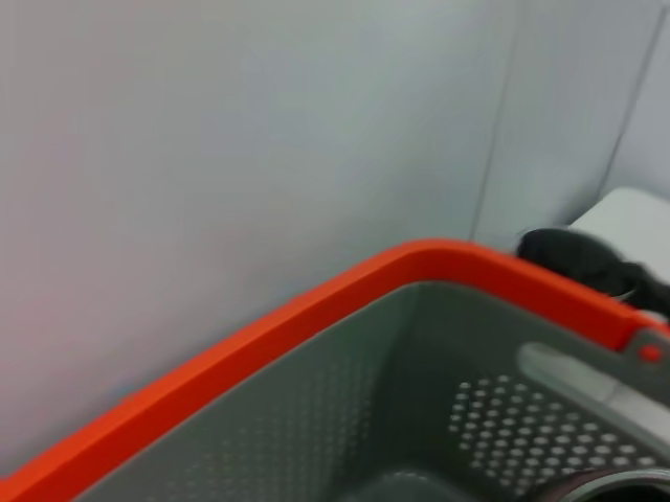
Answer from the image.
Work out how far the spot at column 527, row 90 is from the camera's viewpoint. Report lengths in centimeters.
About 49.6 centimeters from the camera.

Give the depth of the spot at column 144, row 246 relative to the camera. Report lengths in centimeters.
27.6 centimeters.

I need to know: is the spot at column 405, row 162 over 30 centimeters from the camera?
Yes.

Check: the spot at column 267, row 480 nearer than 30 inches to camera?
Yes.

